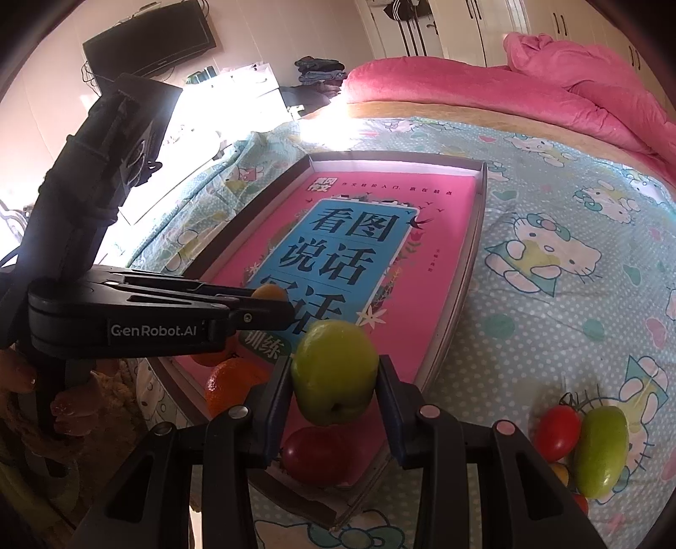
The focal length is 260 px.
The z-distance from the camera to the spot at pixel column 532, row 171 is 23.2 cm.
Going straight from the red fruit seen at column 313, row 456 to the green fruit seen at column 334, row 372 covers 4.4 cm.
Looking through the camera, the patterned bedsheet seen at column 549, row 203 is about 19.3 cm away.
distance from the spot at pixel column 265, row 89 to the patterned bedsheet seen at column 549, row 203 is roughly 155.2 cm
